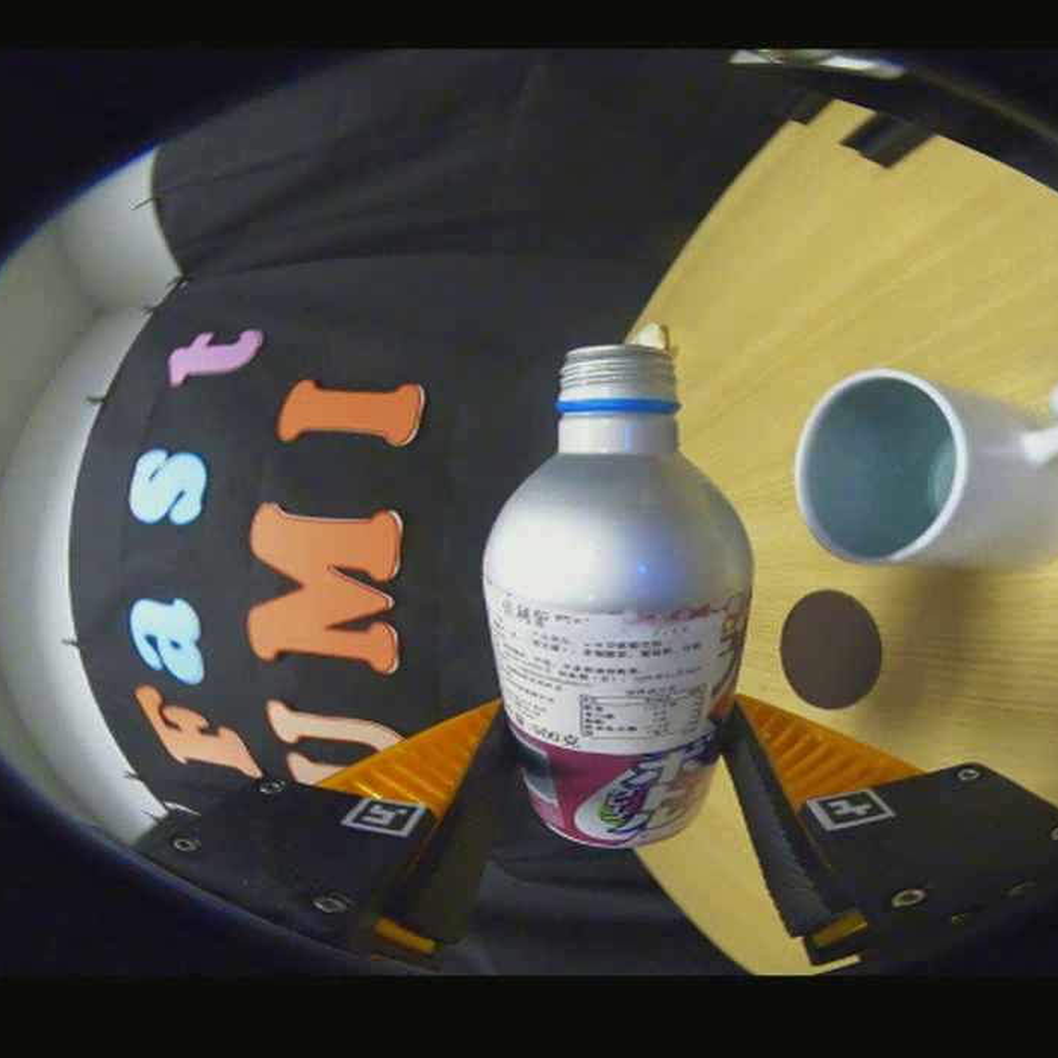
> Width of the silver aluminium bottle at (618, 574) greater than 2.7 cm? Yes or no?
Yes.
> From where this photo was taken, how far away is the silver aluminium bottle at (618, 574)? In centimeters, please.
9.2 cm.
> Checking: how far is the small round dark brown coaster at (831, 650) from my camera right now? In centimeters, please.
21.5 cm.
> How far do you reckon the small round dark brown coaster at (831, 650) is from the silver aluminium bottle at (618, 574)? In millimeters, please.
174 mm.
